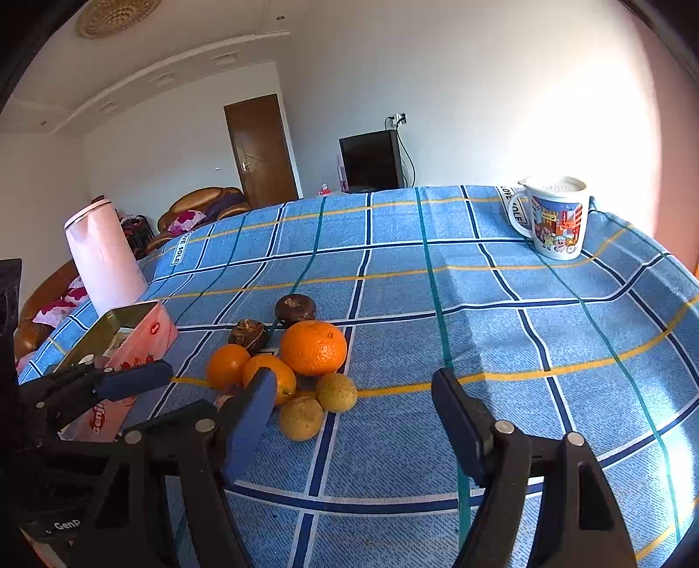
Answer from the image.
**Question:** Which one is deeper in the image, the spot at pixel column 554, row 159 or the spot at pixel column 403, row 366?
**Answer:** The spot at pixel column 554, row 159

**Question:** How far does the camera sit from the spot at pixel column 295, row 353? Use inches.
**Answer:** About 6.9 in

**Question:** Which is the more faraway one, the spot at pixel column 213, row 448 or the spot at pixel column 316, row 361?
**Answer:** The spot at pixel column 316, row 361

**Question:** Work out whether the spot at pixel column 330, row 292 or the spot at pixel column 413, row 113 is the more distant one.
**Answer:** The spot at pixel column 413, row 113

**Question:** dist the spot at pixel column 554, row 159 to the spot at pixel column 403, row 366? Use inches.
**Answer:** About 43.6 in

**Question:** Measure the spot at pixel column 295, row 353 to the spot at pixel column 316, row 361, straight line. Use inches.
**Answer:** About 0.6 in

